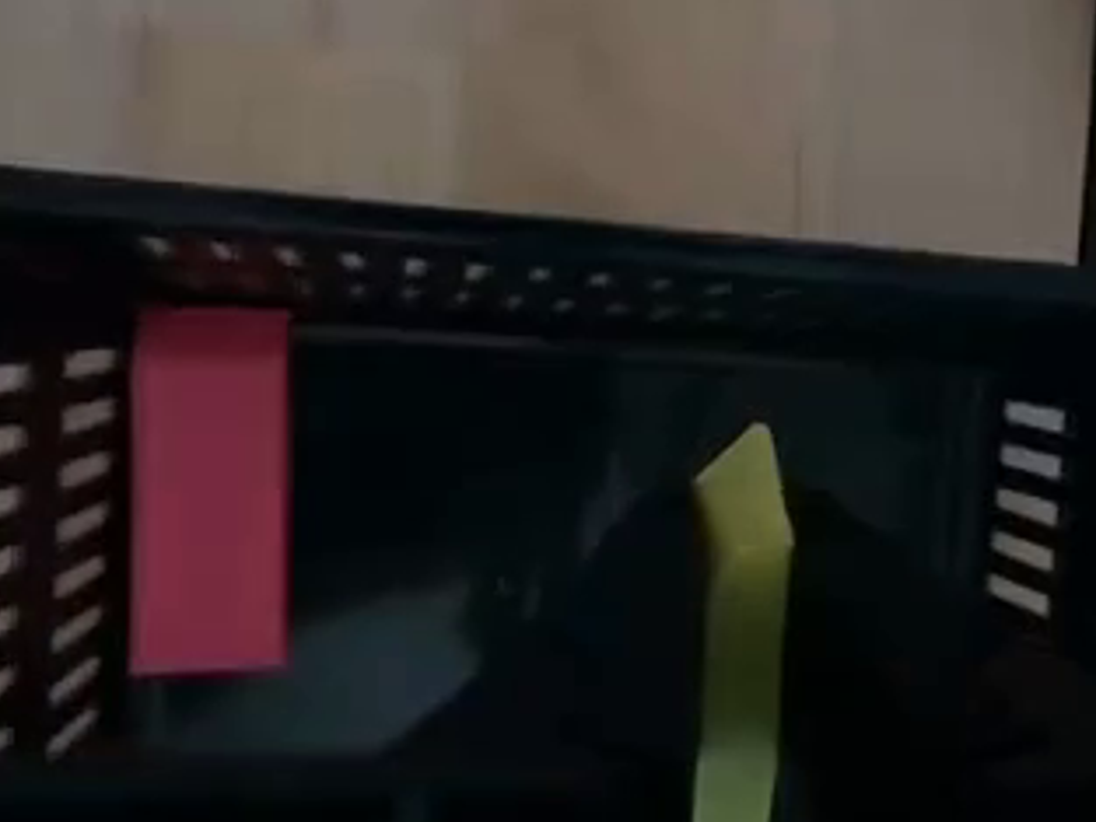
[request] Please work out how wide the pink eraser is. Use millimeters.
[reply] 19 millimeters.
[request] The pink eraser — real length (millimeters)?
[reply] 47 millimeters.
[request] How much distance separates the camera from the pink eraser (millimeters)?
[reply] 146 millimeters.
